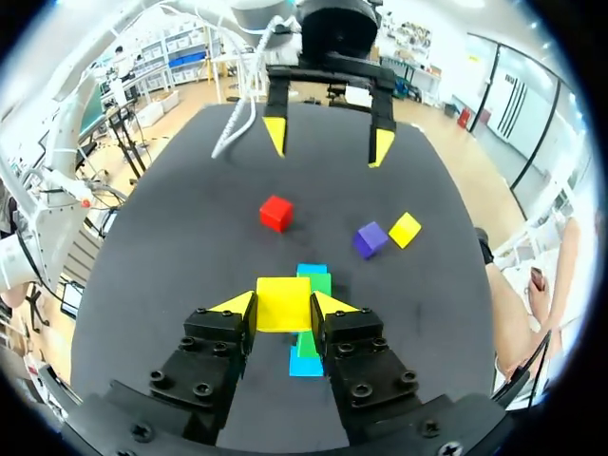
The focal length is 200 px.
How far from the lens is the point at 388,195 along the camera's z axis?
0.308 metres

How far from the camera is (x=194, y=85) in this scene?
3.038 metres

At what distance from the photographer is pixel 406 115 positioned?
2369 mm

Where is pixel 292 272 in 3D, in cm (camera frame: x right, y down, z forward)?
(0.1, 5.9, 23.0)

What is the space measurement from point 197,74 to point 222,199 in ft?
14.820

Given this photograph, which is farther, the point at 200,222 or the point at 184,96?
the point at 184,96

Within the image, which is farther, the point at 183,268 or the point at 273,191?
the point at 273,191

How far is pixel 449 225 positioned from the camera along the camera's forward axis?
275 millimetres

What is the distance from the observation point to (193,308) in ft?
0.646

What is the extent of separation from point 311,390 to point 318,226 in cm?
20.5

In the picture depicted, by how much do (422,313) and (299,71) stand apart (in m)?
0.312

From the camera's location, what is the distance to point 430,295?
20.7cm

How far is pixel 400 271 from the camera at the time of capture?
0.756 feet

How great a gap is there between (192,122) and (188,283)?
439 mm

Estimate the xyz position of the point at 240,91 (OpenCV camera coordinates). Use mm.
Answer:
(-706, -1815, 2324)

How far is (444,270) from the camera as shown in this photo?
0.747ft

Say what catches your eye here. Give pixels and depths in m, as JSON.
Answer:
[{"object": "green cubes", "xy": [319, 284], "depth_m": 0.162}]

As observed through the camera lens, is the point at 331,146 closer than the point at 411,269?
No
